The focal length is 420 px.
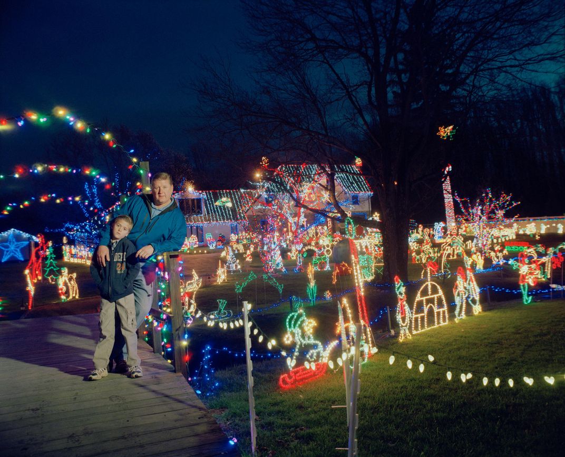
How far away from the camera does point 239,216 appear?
37656 mm

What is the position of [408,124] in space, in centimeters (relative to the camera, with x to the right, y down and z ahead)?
(367, -304, 1212)

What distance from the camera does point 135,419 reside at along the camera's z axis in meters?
3.44

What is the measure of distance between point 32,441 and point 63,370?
1.79m

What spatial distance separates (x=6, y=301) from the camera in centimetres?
1556

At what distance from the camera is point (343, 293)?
12055 millimetres

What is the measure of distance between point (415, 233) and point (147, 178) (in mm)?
30588

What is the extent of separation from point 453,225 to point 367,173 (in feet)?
61.0

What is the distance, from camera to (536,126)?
10.5 metres

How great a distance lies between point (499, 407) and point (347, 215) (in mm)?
10670

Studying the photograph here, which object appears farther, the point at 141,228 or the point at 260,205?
the point at 260,205

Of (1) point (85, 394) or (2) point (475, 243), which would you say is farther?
(2) point (475, 243)

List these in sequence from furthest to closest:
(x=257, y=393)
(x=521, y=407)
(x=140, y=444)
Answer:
(x=257, y=393) → (x=521, y=407) → (x=140, y=444)

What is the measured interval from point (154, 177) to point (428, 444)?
382cm

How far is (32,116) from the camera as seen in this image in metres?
6.32

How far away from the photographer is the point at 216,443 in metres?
3.04

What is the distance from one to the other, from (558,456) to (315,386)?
116 inches

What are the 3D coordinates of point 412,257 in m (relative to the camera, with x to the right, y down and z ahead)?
(7.50, 1.65, 23.88)

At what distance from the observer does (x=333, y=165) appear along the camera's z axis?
14094 mm

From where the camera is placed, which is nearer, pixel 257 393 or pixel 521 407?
pixel 521 407

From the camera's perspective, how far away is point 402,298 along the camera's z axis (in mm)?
8164

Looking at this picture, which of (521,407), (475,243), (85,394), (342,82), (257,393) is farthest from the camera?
(475,243)

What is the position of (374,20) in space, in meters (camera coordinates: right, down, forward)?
(2.68, -6.06, 12.10)
